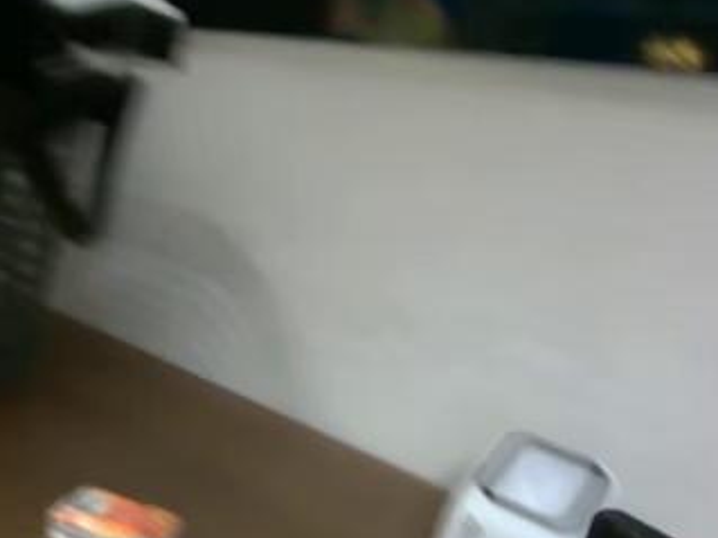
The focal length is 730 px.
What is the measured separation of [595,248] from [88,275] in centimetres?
61.5

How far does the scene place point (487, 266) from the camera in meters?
0.68

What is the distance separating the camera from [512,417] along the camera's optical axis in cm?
67.6

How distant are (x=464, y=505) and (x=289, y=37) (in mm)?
491

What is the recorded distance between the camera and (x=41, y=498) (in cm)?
50.9

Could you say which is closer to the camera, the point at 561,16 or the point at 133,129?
the point at 561,16

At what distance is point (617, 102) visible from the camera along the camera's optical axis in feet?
2.04

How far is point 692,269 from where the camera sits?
606 millimetres

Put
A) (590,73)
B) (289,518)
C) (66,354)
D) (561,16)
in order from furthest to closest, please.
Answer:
1. (66,354)
2. (561,16)
3. (590,73)
4. (289,518)

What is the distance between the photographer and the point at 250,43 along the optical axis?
0.79 metres

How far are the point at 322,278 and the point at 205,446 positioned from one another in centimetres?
21.0

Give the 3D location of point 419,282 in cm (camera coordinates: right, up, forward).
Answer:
(5.4, -1.3, 70.9)

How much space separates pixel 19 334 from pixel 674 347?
586 millimetres

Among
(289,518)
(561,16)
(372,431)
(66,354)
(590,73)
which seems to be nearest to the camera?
(289,518)

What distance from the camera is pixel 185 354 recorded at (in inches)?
33.55

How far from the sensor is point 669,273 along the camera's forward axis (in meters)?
0.61

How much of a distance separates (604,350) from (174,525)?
0.37 m

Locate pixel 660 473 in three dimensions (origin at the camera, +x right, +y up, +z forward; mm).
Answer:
(234, -162, 624)

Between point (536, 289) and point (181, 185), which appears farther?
point (181, 185)

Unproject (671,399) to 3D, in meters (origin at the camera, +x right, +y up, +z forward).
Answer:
(0.239, -0.102, 0.617)

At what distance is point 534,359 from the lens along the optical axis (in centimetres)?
66.5

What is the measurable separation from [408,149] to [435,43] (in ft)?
0.34

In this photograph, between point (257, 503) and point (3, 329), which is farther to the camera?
point (3, 329)
